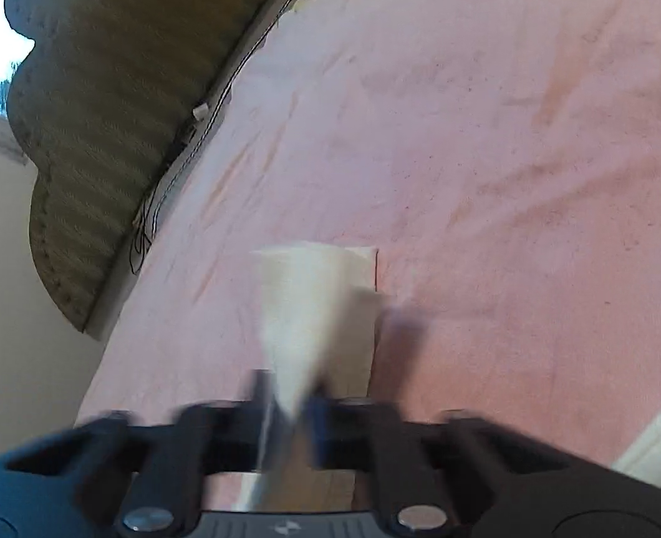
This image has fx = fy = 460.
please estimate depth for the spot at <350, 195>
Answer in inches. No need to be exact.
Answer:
10
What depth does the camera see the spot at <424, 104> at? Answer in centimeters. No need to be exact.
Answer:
24
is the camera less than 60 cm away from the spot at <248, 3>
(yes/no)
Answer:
No.
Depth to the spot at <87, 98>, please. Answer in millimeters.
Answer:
1202
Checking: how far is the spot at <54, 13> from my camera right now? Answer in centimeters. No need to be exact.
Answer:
109
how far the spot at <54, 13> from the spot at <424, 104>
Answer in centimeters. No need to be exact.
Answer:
141
